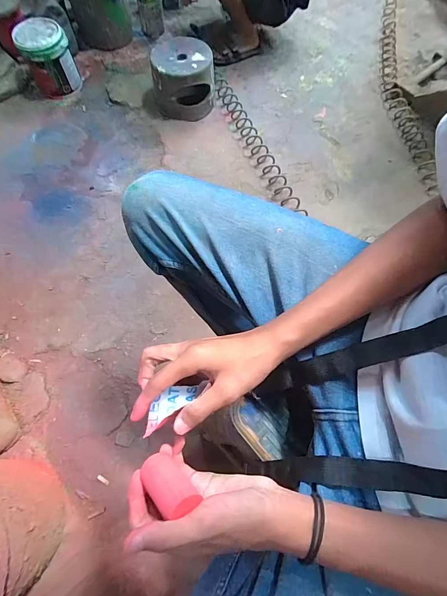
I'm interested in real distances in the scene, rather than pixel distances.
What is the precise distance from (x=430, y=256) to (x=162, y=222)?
28.6 centimetres

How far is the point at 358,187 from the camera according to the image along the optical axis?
122.1 cm

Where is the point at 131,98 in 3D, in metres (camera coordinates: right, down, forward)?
(-0.398, -0.866, 1.390)

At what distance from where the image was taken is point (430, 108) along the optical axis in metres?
1.33

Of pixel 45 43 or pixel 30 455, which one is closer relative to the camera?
pixel 30 455

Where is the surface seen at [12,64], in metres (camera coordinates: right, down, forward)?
(-0.926, -1.024, 1.400)

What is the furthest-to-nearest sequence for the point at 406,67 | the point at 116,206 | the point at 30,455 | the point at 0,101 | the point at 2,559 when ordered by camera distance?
the point at 406,67 → the point at 0,101 → the point at 116,206 → the point at 30,455 → the point at 2,559

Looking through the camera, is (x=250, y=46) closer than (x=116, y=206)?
No

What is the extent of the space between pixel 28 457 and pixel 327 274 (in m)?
0.89

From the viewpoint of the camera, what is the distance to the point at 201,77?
120.3 centimetres

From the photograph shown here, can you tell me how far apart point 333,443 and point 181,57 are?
142.9 cm

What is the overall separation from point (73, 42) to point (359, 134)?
1.37 meters

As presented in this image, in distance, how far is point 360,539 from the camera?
24.2 centimetres

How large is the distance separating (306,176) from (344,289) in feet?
3.35

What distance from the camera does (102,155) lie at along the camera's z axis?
4.208ft

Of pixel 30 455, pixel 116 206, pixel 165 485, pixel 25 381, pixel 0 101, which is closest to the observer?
pixel 165 485

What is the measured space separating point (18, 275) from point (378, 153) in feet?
4.61

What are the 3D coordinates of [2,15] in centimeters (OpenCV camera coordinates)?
(-90.7, -116.1, 131.2)

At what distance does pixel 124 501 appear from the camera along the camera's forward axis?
0.84m

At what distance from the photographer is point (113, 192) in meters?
1.18

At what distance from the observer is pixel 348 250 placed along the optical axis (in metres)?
0.36

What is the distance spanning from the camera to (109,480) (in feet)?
2.79

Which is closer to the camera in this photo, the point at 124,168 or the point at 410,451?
the point at 410,451
